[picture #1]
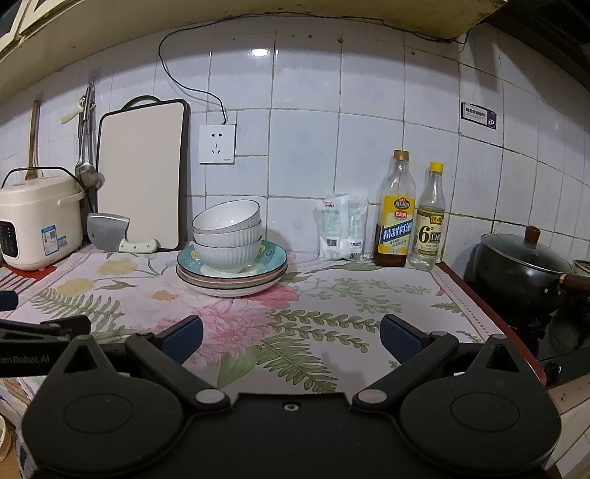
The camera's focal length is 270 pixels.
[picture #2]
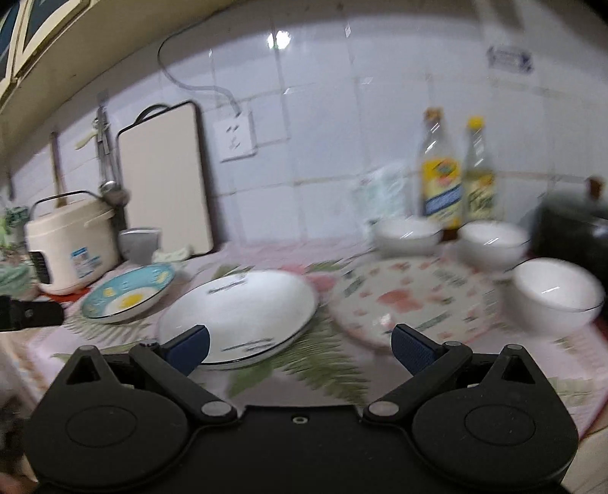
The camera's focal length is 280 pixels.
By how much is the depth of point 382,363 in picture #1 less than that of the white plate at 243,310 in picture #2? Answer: 2.7 inches
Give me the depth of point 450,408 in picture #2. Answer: 2.1 inches
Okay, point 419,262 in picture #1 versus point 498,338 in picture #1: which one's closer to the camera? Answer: point 498,338 in picture #1
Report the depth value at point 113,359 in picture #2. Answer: 3.0 inches
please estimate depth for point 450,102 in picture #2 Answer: 17.6 inches
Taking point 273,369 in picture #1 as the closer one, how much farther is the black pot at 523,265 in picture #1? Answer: 3.2 inches
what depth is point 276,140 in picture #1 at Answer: 22.9 inches
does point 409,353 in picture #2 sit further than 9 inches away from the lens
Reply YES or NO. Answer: NO
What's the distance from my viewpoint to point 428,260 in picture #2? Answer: 14.8 inches
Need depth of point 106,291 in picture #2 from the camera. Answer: 19.0 inches
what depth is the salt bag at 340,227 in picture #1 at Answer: 23.6 inches
